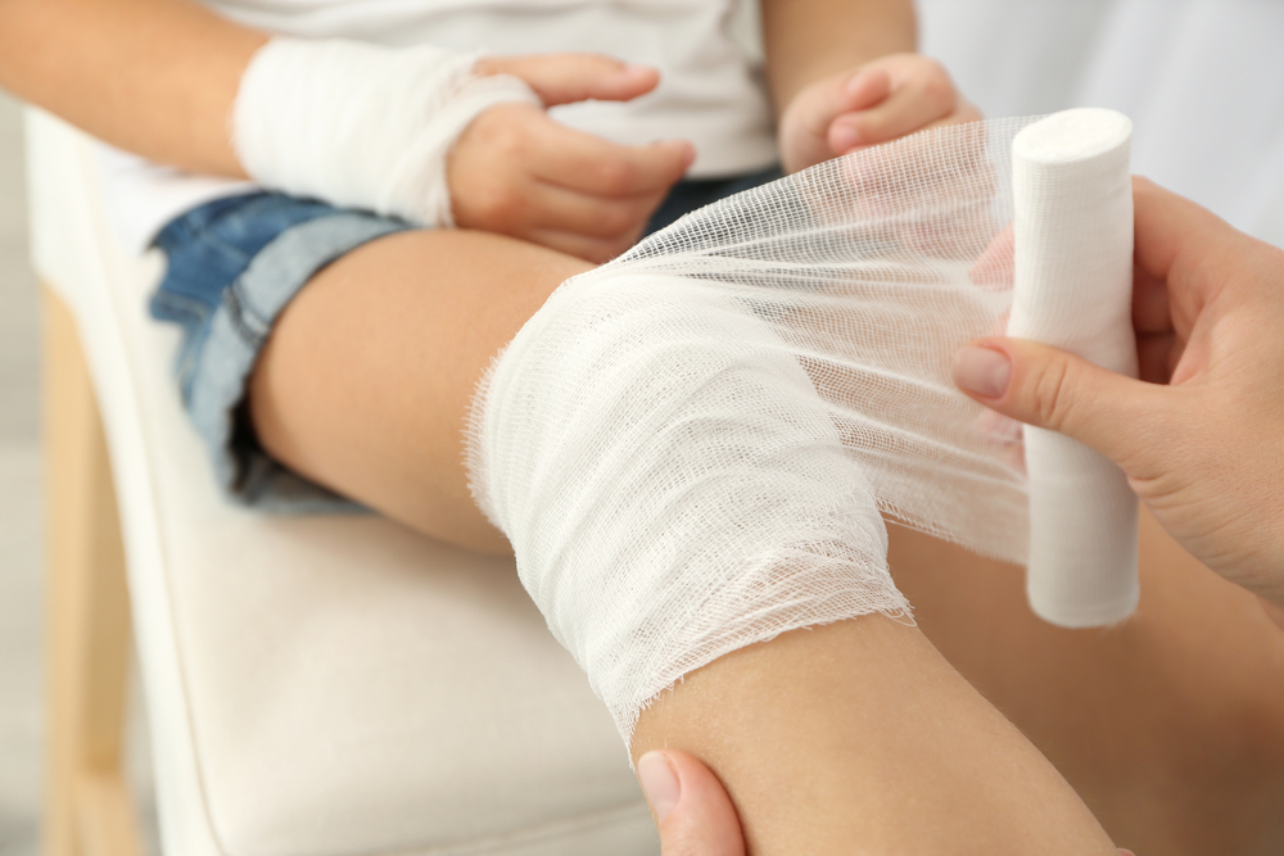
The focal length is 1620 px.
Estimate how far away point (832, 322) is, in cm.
48.9
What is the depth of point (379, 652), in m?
0.527
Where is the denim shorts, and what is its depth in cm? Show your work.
Location: (248, 302)
Edges: (176, 363), (772, 168)
Size in pixels = √((772 - 176)² + (363 - 168)²) = 627 px
Physical size ≈ 22.0 cm
Depth = focal length · physical size / size in pixels = 1620 · 22.0 / 627 = 56.8 cm
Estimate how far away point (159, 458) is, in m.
0.586
